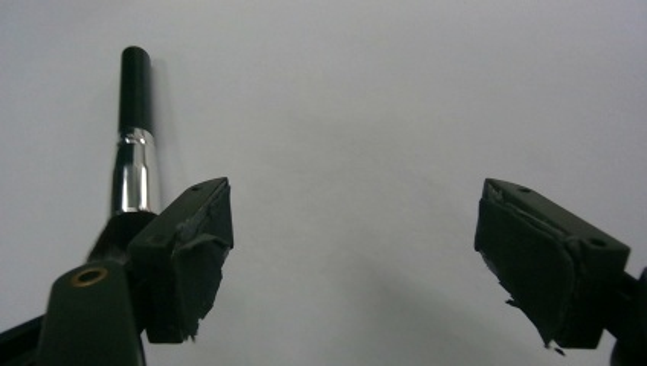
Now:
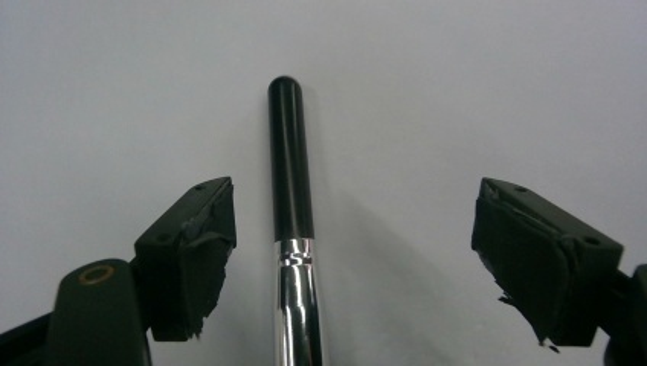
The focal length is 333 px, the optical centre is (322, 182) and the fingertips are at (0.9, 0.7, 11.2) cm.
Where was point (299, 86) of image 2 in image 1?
[147, 54]
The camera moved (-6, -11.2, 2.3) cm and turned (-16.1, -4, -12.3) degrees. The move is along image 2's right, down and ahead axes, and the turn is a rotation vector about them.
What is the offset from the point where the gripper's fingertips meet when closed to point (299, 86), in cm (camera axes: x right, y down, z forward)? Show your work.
In image 1: (147, 54)
Lens distortion: small
With the camera's turn undone = (147, 54) rotated by (16.1, 4, 12.3) degrees = (193, -103)
Shift in y = -103 - 86 = -189 px
Pixels from centre = -103 - 182 = -285 px
Depth = (focal length · move down - pixels from centre · move ahead) / shift = (333 · (-11.2) - (-285) · 2.3) / (-189) = (-3729.6 - (-655.5)) / (-189) = -3074.1 / (-189) = 16.3 cm
Right of the camera = (x - centre x) · depth / focal length = (299 - 322) · 16.3 / 333 = -1.1 cm
Down from the camera = (y - centre y) · depth / focal length = (86 - 182) · 16.3 / 333 = -4.7 cm
From the fingertips = (right, down, depth) - fingertips = (-1.1, -4.7, 16.3) - (0.9, 0.7, 11.2) = (-2.0, -5.4, 5.1) cm
Between the fingers? no
